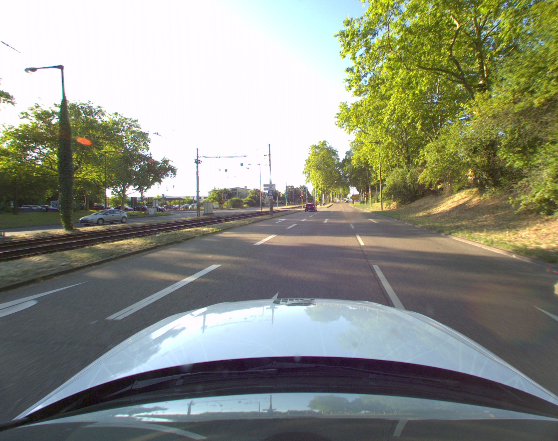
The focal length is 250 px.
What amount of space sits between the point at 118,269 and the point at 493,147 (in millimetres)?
21319

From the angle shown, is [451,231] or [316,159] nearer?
[451,231]

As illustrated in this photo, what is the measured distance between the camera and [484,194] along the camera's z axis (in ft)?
53.8

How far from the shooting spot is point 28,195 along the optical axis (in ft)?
135

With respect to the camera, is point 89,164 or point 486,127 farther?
point 89,164

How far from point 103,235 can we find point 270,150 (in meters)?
18.8

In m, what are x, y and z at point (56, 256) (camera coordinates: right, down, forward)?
(-5.96, 0.93, 7.21)

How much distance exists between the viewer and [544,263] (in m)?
5.61

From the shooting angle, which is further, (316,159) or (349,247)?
(316,159)

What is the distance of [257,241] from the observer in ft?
33.1

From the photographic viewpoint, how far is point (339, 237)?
11145 mm

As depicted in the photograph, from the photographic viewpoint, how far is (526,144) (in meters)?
14.1

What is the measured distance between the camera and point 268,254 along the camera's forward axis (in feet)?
25.1

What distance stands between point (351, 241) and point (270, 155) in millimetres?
20591

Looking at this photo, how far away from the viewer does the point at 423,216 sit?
18.8 meters

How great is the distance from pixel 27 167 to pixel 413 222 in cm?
4908

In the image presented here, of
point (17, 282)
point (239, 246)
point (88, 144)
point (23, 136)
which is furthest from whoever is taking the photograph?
point (88, 144)

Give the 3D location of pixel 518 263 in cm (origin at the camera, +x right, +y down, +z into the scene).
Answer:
(562, 100, 579)

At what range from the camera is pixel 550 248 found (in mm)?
6597

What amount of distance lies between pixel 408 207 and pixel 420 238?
858 inches

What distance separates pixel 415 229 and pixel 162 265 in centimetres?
1207

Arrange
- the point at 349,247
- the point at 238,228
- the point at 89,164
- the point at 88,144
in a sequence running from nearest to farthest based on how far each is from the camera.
the point at 349,247, the point at 238,228, the point at 88,144, the point at 89,164

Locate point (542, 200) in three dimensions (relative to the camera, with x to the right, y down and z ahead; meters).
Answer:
(10.68, -0.81, 9.77)
